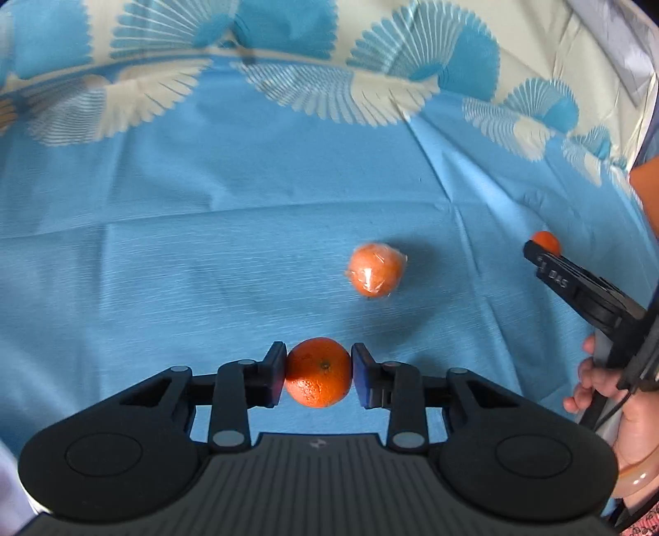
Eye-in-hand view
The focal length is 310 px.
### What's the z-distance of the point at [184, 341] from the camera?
~176 mm

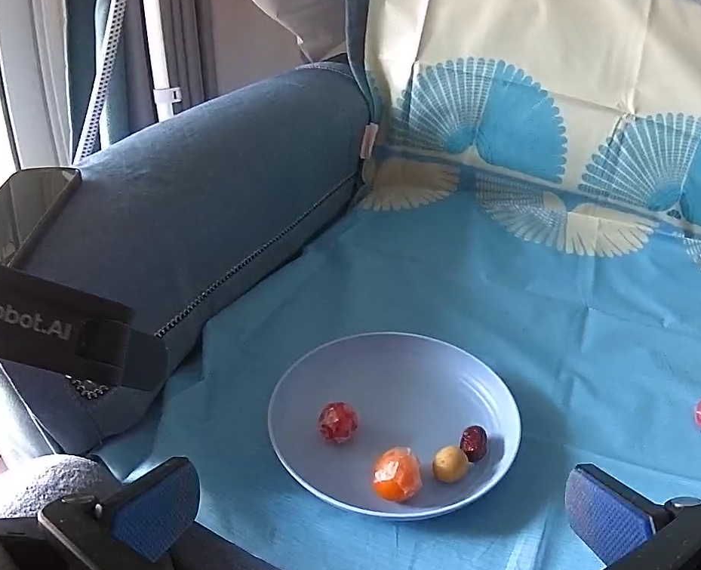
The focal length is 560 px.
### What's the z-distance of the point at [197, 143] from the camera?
~562 mm

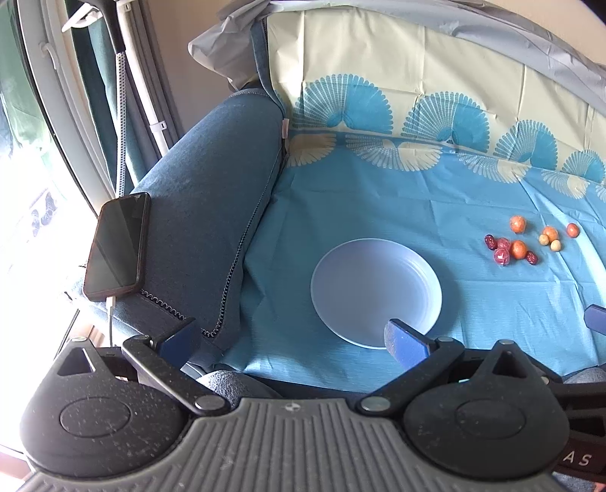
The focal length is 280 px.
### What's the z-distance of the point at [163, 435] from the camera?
~45 mm

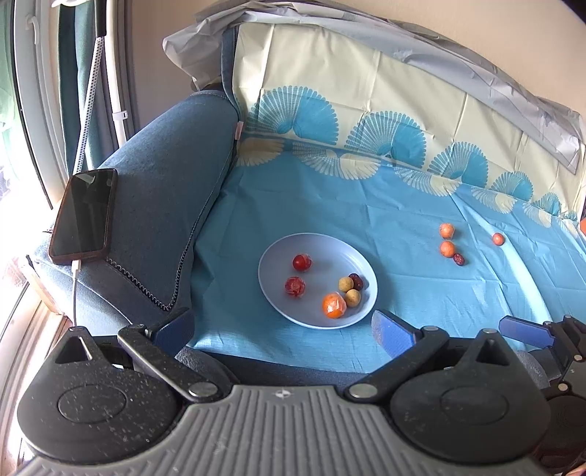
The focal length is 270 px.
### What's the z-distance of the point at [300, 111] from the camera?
~696 mm

